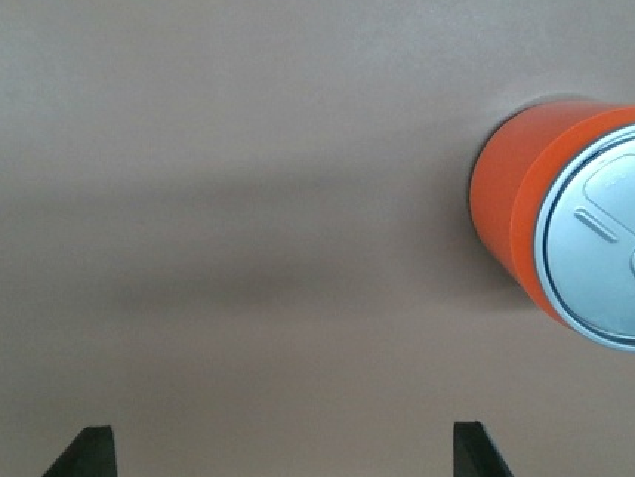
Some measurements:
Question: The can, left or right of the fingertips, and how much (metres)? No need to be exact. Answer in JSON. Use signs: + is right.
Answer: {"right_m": 0.22}

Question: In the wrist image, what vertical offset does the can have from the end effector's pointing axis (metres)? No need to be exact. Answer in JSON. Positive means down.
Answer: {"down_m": -0.04}

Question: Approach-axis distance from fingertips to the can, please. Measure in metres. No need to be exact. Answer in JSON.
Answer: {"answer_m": 0.22}

